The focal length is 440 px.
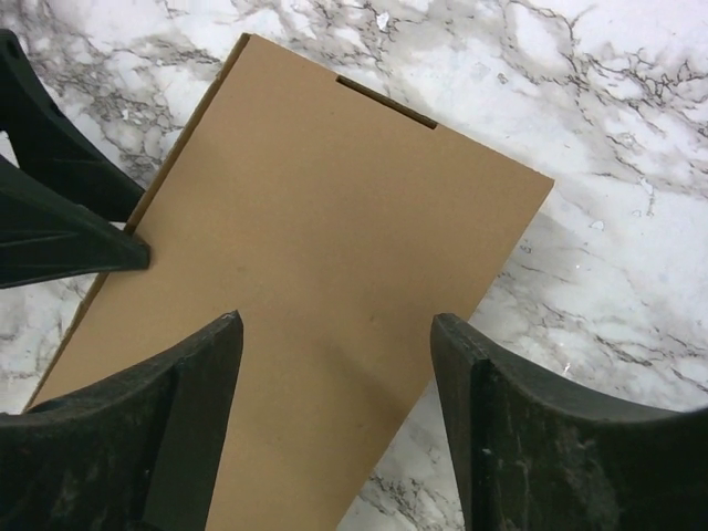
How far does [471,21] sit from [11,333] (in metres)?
0.406

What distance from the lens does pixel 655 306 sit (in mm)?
235

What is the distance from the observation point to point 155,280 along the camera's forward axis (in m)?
0.239

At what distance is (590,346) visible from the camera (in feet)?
0.789

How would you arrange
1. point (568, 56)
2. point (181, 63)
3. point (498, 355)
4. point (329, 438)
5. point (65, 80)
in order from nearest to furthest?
point (498, 355)
point (329, 438)
point (568, 56)
point (181, 63)
point (65, 80)

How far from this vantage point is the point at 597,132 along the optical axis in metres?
0.252

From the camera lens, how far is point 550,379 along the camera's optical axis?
8.7cm

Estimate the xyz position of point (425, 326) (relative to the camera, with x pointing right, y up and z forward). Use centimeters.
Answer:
(3.2, -2.7, 20.2)

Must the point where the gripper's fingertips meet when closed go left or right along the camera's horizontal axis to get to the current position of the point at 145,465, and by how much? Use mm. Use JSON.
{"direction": "left", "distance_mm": 32}

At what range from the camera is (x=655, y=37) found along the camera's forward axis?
0.250 metres

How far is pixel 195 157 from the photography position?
24.1cm

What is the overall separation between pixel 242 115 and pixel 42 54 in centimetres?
25.2

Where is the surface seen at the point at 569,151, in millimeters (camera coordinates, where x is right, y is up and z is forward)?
(125, 68, 254)

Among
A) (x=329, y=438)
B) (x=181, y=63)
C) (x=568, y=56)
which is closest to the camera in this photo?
(x=329, y=438)

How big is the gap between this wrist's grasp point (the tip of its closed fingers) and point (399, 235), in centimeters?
7.4

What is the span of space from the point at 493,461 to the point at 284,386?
0.142m

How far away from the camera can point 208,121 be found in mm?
241

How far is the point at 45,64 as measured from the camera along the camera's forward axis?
0.357 metres

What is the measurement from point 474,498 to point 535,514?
0.107ft

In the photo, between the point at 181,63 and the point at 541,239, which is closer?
the point at 541,239

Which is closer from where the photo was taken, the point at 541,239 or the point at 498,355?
the point at 498,355

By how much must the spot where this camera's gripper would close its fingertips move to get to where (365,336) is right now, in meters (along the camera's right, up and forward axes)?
(0.011, -0.015, 0.058)

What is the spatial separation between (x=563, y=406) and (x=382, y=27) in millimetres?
287

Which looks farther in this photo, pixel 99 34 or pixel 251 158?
pixel 99 34

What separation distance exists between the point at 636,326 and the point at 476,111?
0.155 metres

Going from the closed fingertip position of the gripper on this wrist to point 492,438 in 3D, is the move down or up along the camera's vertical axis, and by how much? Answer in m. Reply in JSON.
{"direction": "down", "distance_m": 0.017}

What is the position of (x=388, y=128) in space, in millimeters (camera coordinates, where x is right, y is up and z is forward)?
(16, 69, 216)
